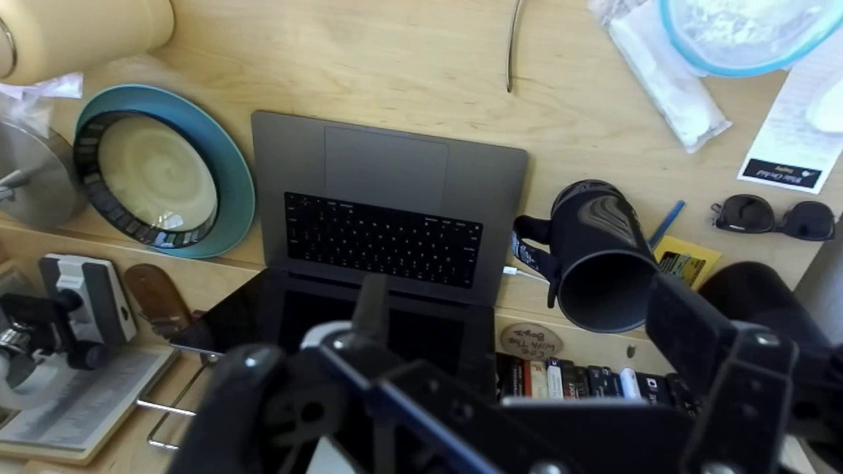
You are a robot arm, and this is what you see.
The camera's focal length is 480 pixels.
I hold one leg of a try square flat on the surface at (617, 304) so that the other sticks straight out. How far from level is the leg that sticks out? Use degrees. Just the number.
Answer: 15
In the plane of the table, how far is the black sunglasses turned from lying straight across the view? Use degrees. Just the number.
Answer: 0
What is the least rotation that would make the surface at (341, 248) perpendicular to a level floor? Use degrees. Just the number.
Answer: 89
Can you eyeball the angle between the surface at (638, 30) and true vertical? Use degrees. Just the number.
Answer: 88
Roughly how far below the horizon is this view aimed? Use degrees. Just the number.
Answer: 59
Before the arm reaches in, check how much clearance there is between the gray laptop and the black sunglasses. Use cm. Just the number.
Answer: 22.9
